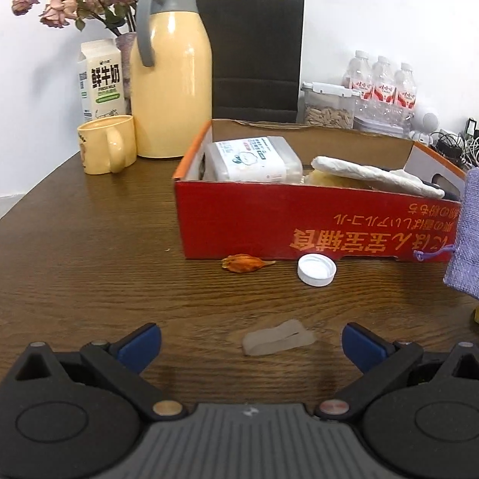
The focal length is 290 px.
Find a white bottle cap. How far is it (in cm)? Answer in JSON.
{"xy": [316, 270], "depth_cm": 21.6}
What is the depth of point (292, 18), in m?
0.402
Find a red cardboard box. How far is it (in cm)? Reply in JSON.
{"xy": [265, 221], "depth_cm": 21.1}
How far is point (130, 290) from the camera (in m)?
0.205
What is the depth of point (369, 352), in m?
0.106
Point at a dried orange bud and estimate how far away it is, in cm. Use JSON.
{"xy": [242, 262], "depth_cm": 22.1}
